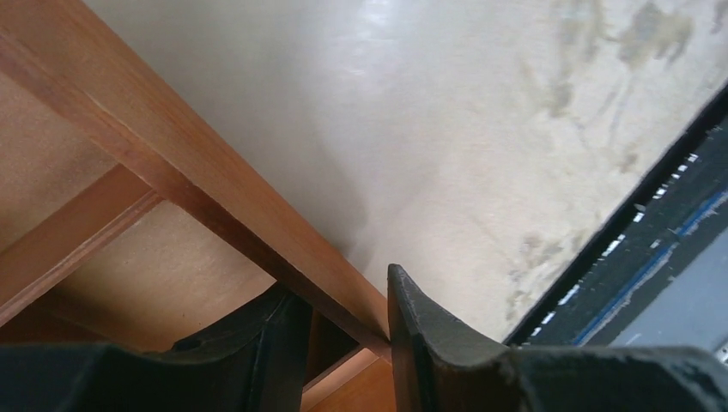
distant one of the wooden wall at pixel [214, 206], the spot at pixel [573, 151]: the spot at pixel [573, 151]
the spot at pixel [256, 103] z distance from camera: 0.121 metres
greater camera distance (the spot at pixel [560, 202], the spot at pixel [341, 79]): the spot at pixel [560, 202]
the spot at pixel [39, 168] depth (from camera): 0.107 metres
the spot at pixel [427, 184] range from camera: 0.166 metres
camera depth of the spot at pixel [657, 160]: 0.224 metres
